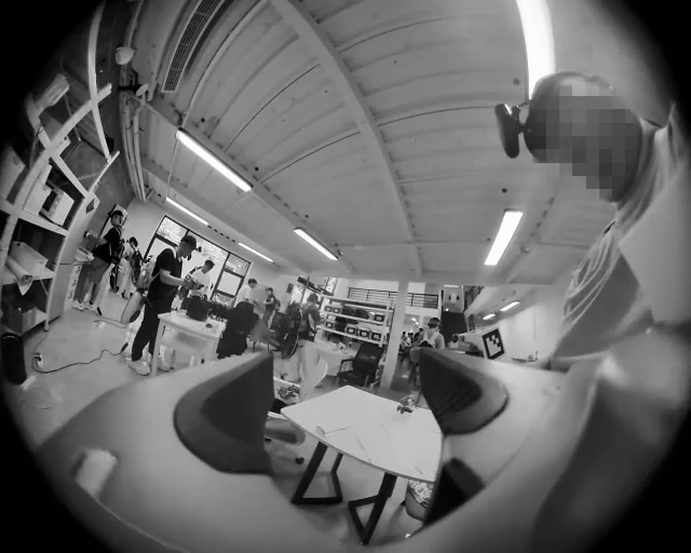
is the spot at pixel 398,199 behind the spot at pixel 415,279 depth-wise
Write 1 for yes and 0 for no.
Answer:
0
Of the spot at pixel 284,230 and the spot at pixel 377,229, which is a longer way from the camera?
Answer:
spot at pixel 284,230
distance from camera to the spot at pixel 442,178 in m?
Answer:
1.55
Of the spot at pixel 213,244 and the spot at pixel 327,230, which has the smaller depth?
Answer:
spot at pixel 327,230
